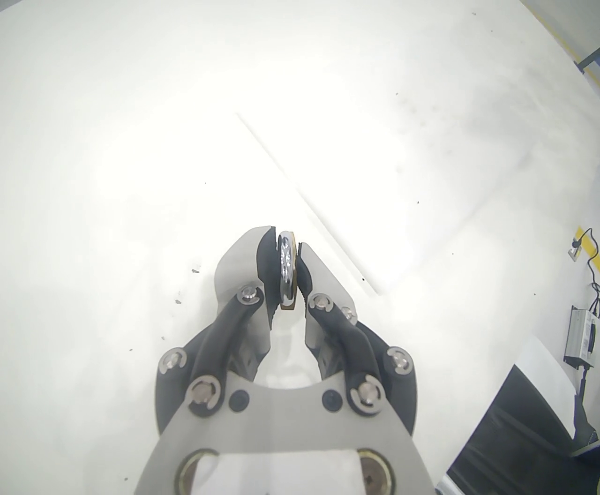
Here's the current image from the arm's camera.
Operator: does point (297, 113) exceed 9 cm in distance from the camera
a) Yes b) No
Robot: a
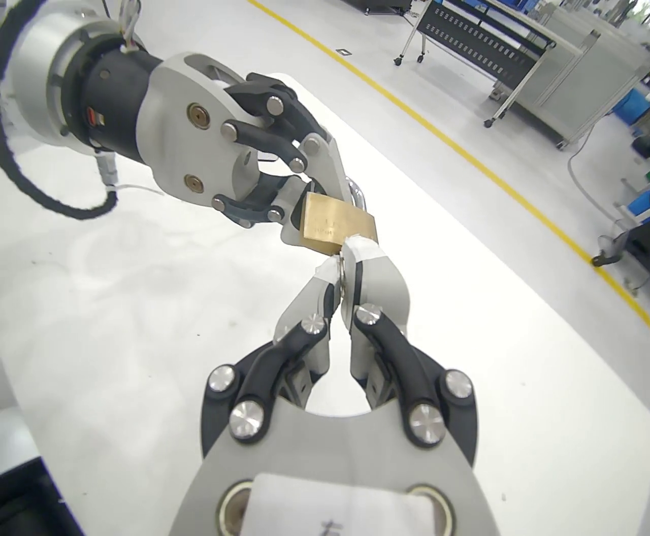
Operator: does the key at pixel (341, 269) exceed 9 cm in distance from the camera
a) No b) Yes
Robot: b
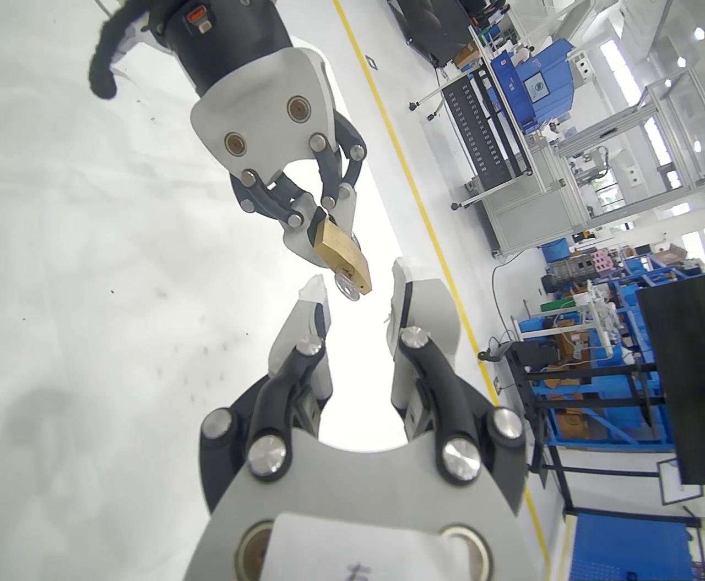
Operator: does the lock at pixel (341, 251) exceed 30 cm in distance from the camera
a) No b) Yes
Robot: a
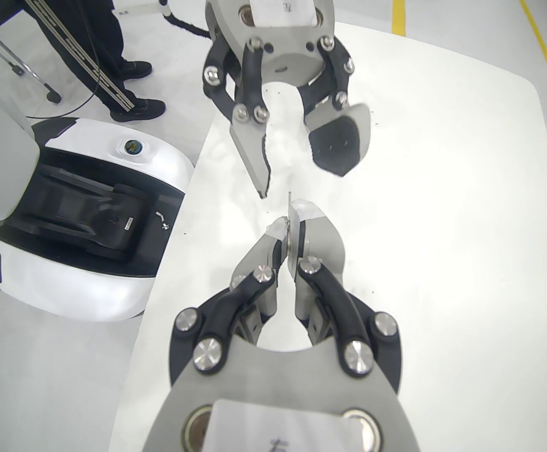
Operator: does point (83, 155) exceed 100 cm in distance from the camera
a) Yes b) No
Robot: b
